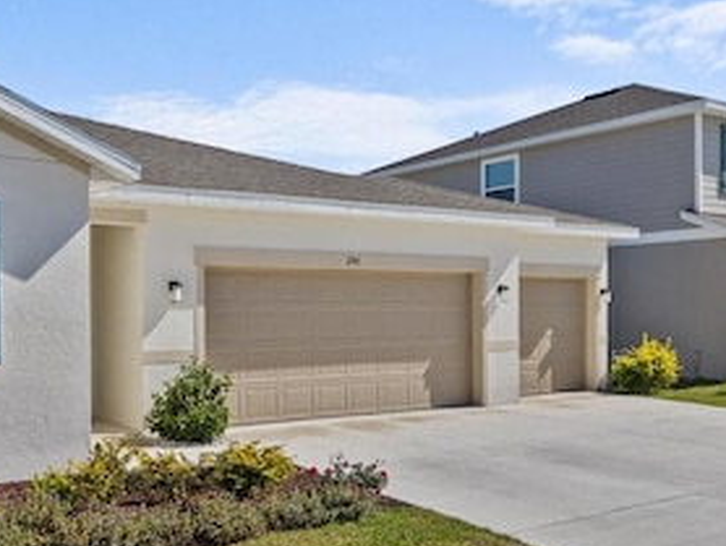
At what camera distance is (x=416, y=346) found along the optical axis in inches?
537

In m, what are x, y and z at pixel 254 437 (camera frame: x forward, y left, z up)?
(11.06, 1.53, -2.31)

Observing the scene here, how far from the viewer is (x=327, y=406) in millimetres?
12571

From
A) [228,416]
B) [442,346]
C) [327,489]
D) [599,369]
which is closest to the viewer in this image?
[327,489]

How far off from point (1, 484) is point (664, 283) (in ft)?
51.7

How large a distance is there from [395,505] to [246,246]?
17.0 feet

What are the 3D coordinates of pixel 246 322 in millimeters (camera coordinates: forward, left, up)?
(11795, 1740, -754)

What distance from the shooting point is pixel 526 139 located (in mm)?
21741

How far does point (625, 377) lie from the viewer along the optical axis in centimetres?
1648

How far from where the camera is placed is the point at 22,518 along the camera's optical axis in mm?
5924

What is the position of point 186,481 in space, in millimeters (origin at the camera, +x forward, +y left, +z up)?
(7173, 1617, -1913)

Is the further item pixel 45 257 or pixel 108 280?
pixel 108 280

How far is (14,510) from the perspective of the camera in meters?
6.18

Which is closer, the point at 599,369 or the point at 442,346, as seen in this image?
the point at 442,346

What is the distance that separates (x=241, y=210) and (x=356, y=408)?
385 cm

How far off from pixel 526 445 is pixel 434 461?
167 centimetres

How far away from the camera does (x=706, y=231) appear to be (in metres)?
18.1

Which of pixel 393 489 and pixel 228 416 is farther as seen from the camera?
pixel 228 416

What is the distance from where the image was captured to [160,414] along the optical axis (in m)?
9.88

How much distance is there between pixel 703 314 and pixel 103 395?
523 inches

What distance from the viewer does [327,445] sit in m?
10.4

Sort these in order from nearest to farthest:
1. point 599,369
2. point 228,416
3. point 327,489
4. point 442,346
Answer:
point 327,489
point 228,416
point 442,346
point 599,369

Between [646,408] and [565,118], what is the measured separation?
10.1 m
